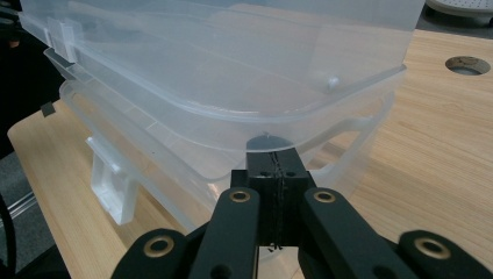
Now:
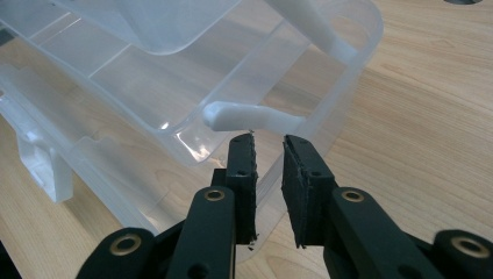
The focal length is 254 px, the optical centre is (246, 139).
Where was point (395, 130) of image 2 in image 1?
[413, 180]
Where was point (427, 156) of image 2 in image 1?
[443, 204]
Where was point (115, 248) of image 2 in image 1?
on the gripper
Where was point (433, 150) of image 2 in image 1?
[448, 199]
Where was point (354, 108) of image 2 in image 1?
[374, 158]
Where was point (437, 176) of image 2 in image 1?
[454, 223]
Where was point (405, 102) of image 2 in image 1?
[420, 156]
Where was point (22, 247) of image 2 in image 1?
[79, 260]
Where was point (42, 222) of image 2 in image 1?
[96, 240]
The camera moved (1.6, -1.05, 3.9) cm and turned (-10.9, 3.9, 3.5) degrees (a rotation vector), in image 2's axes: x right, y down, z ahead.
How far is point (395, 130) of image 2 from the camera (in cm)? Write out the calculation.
Same point in image 1: (413, 180)
Lens distortion: small
Corrected for the turn = (413, 180) rotated by (10.9, -3.9, -3.5) degrees = (389, 121)
Disparity in y = 121 − 130 = -9 px, too small to triangulate
Depth by eye ≈ 22.2 cm
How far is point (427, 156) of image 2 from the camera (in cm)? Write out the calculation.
Same point in image 1: (443, 204)
Lens distortion: small
Corrected for the turn = (443, 204) rotated by (10.9, -3.9, -3.5) degrees = (414, 142)
Disparity in y = 142 − 156 = -14 px
Pixels from centre = 142 − 139 = 3 px
Depth = (focal length × move down − pixels from centre × move ahead) ÷ disparity = (254 × (-1.05) − 3 × 3.9) ÷ (-14) = (-266.7 − 11.7) ÷ (-14) = -278.4 ÷ (-14) = 19.9 cm
